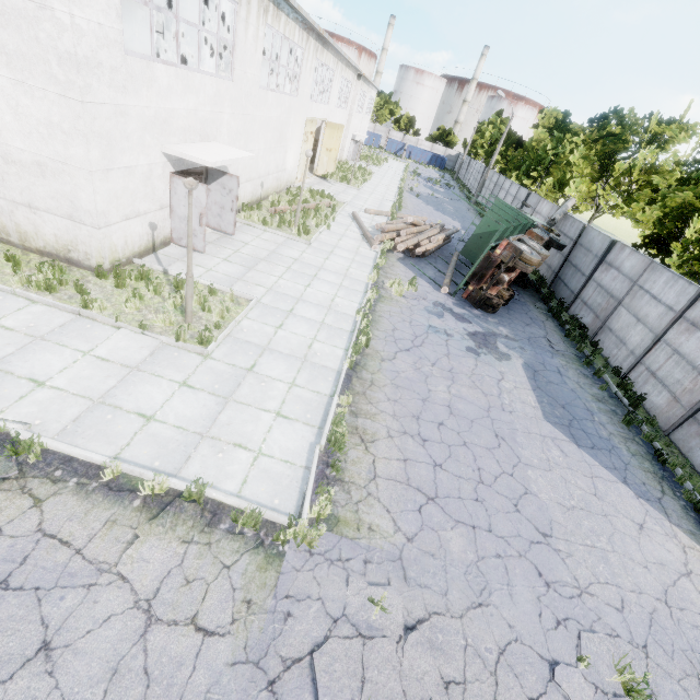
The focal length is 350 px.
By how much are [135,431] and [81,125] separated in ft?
21.8

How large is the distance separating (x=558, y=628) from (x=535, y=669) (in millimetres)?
813

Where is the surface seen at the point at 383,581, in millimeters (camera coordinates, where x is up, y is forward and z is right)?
(-3361, 5086, 485)

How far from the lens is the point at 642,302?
12930 mm

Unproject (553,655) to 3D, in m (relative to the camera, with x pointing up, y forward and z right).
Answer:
(-4.28, 4.90, 2.85)

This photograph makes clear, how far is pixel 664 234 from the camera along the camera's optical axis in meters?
14.5

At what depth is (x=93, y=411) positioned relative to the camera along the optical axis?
6031mm

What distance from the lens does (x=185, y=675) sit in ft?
12.4

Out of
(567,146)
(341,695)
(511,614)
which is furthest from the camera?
(567,146)

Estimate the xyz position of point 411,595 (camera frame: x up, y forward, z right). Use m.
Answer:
(-3.53, 5.03, 0.89)

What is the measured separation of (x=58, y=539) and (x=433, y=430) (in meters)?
6.64

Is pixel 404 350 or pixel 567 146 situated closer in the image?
pixel 404 350

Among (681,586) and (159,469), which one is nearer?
(159,469)

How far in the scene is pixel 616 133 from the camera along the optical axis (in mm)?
20938

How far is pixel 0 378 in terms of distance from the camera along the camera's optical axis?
6.06 metres

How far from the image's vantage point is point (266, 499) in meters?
5.60

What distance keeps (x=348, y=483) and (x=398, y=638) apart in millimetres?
2259

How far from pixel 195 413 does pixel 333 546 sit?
11.2 feet

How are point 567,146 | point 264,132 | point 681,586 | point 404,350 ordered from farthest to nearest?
point 567,146
point 264,132
point 404,350
point 681,586

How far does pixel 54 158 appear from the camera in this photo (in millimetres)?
7879

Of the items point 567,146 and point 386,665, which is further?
point 567,146

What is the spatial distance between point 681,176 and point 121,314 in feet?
93.9

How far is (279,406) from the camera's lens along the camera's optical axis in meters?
7.29
